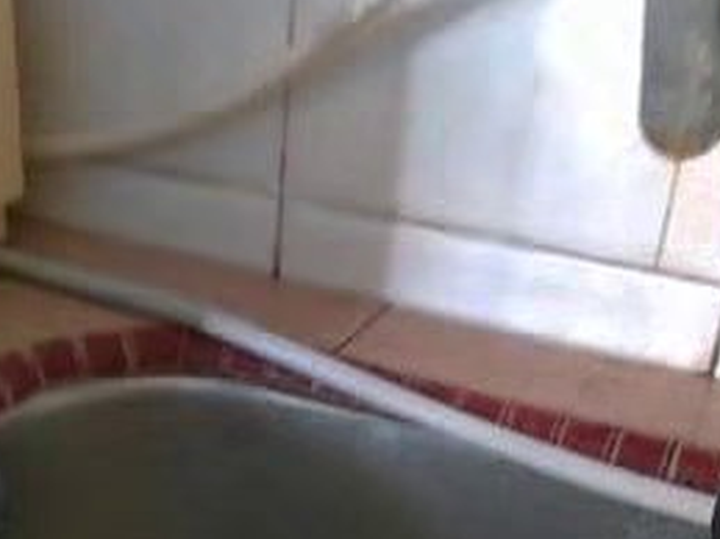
I need to know which is nearer the camera, the point at (468, 31) or the point at (685, 84).
the point at (685, 84)
What's the distance between the point at (468, 31) and the point at (48, 109)? I need it in centimeters.
19.5 centimeters
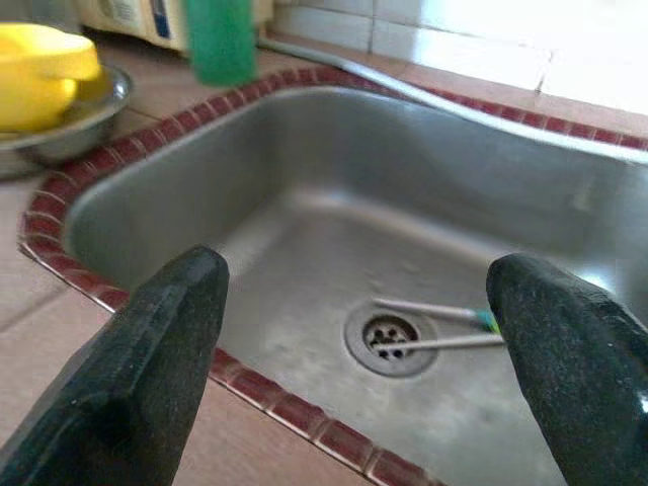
I need to know which is nearer the camera, the point at (564, 287) or the point at (418, 72).
the point at (564, 287)
What's the distance between the point at (533, 242) and the point at (372, 259)? I need it in centimeters.
15.7 centimeters
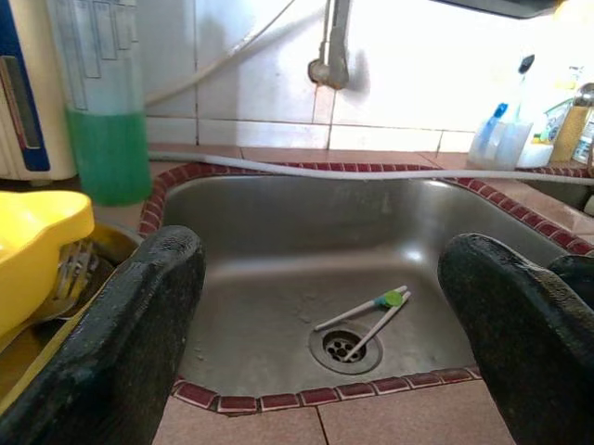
I need to know which is nearer the camera, the point at (379, 388) or the point at (261, 74).
the point at (379, 388)
What's the distance between the point at (149, 222) and the point at (395, 141)? I need it in centimeters.
40.1 centimeters
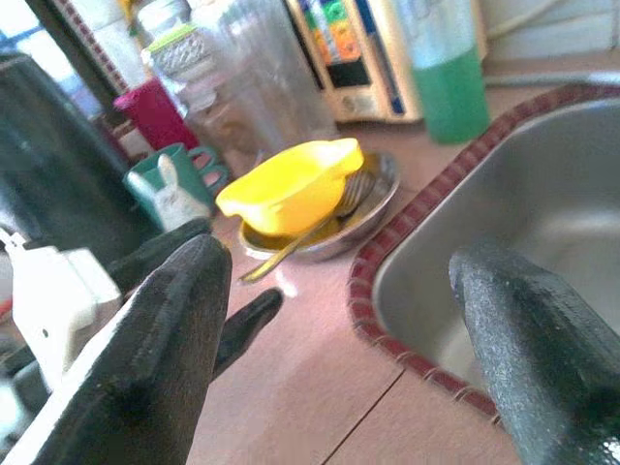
I need to know which is nearer the camera, the point at (232, 93) or the point at (140, 149).
the point at (232, 93)
What's the distance between the point at (404, 449) and the point at (424, 446)? I need it in centimeters.
1.0 centimeters
